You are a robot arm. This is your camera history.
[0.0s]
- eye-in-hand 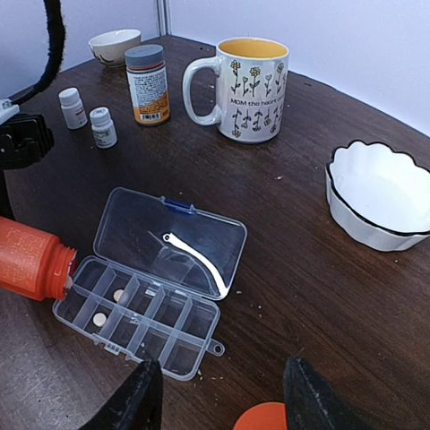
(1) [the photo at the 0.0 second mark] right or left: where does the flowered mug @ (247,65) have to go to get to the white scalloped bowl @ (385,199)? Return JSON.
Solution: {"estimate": "right"}
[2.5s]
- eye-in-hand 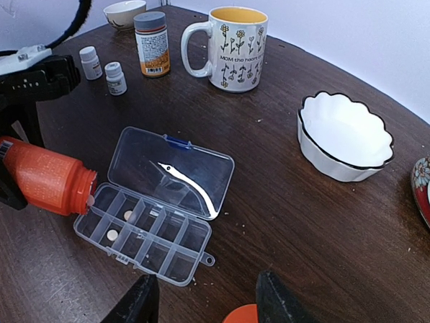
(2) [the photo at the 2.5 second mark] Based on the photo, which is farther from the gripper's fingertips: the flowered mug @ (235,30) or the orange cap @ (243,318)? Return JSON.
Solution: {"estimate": "flowered mug"}
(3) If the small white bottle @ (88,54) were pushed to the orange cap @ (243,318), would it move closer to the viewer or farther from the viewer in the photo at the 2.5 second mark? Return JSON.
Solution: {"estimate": "closer"}
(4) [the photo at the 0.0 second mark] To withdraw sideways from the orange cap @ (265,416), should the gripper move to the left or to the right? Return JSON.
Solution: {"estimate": "left"}
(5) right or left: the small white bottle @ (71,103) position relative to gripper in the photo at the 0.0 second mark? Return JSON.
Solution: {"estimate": "left"}
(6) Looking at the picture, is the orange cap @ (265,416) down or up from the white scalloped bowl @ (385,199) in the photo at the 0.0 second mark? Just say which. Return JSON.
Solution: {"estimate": "down"}
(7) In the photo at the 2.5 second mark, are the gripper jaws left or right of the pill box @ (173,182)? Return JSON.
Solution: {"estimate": "right"}
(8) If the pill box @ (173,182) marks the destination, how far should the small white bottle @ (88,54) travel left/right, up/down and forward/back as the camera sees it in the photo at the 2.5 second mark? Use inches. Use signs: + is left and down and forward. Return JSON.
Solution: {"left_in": -6.7, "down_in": 8.2, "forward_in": -4.2}
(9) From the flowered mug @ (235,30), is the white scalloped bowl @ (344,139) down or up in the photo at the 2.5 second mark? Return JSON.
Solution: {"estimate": "down"}
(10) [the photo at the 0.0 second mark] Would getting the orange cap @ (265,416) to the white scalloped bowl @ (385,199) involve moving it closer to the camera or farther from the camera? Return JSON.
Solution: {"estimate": "farther"}
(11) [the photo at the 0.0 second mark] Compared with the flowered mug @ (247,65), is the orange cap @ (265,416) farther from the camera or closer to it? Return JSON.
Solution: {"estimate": "closer"}
